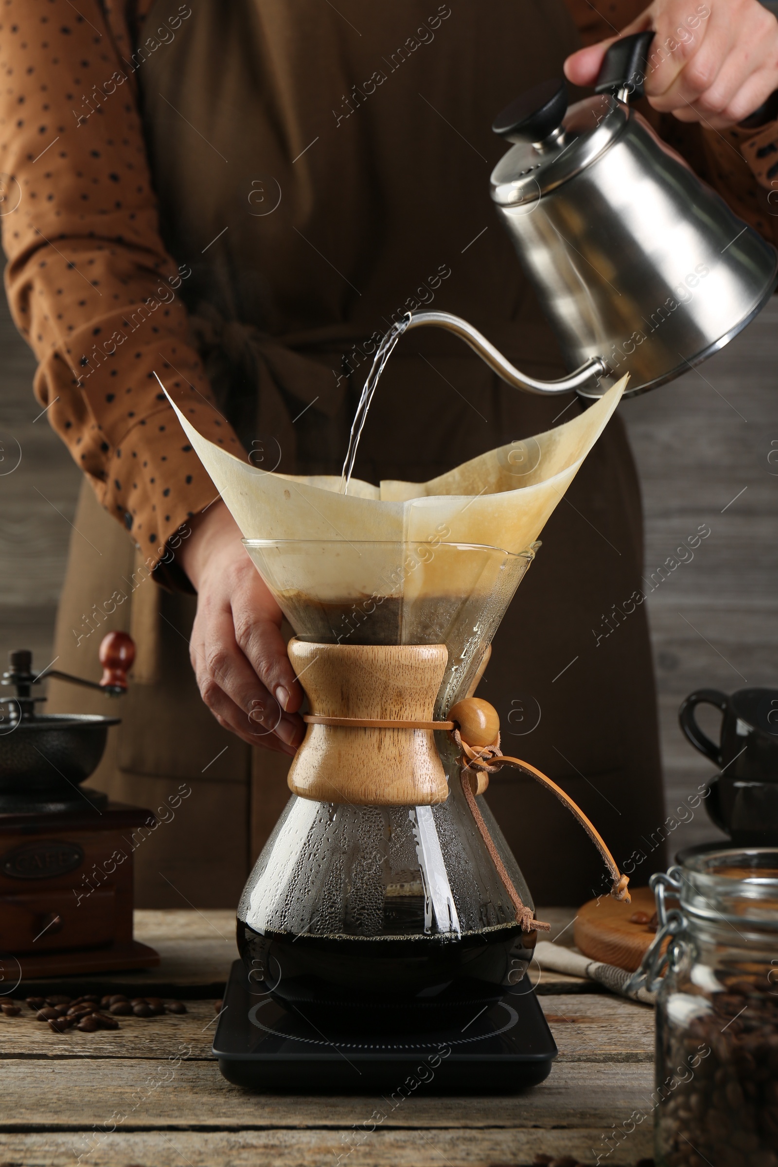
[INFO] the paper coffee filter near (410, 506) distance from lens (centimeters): 67
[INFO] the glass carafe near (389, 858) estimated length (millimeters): 207
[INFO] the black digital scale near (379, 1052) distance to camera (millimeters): 680
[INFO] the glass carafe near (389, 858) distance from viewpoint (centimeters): 69
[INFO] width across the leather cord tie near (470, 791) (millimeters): 4
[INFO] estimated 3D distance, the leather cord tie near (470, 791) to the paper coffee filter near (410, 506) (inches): 6
